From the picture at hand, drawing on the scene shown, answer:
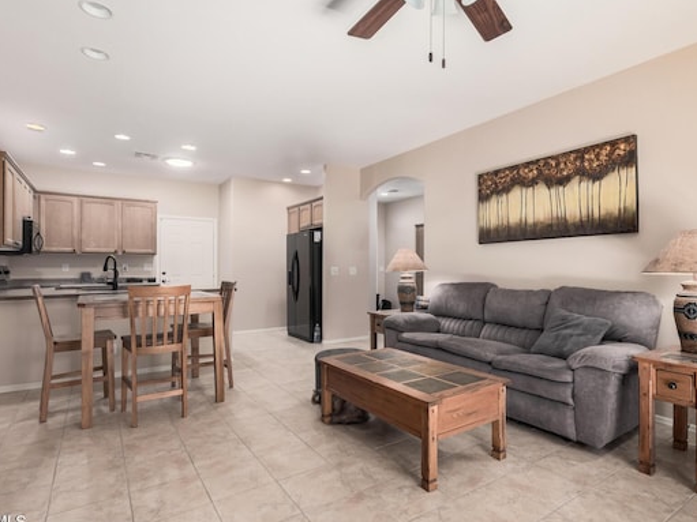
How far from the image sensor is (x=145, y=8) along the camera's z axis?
8.26 ft

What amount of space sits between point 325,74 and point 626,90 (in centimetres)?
241

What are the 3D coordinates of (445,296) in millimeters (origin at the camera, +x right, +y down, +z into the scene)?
(1024, 371, 4276)

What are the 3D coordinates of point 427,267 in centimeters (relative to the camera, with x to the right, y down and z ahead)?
(98, 8, 503)

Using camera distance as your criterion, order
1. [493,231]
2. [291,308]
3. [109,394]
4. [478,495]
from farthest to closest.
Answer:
1. [291,308]
2. [493,231]
3. [109,394]
4. [478,495]

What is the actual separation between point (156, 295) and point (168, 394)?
745 mm

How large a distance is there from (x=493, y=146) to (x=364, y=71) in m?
1.75

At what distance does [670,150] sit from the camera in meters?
2.92

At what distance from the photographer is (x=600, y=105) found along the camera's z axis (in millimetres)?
3338

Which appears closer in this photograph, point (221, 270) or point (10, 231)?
point (10, 231)

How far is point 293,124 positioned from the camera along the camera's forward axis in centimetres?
451

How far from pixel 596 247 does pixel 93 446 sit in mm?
4023

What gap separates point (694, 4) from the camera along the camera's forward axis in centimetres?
236

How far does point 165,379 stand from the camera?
10.8ft

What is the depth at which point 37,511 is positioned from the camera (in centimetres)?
204

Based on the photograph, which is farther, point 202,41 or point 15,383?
point 15,383

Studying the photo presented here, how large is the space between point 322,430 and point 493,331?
1.76 metres

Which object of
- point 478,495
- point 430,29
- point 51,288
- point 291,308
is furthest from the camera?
point 291,308

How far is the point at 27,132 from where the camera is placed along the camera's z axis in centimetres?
490

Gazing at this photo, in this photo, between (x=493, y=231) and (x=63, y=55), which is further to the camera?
(x=493, y=231)

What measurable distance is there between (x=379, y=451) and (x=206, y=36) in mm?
2960

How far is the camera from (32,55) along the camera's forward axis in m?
3.09

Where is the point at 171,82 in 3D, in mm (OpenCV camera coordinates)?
(-1493, -1514, 3529)
